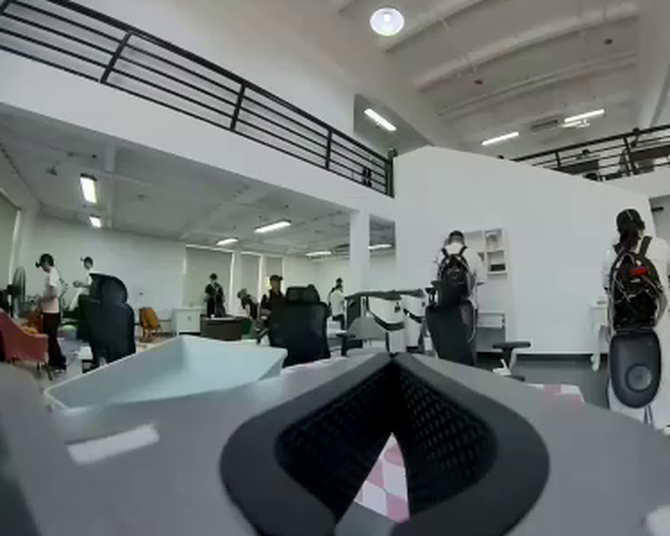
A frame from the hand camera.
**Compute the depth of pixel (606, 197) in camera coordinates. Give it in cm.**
237.8 cm

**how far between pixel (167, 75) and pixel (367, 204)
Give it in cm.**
352.0 cm

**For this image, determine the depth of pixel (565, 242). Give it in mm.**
2791 mm

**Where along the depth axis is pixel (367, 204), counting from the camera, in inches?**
181.9 in

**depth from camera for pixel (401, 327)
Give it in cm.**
359.2 cm

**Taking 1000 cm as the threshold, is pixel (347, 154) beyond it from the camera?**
no

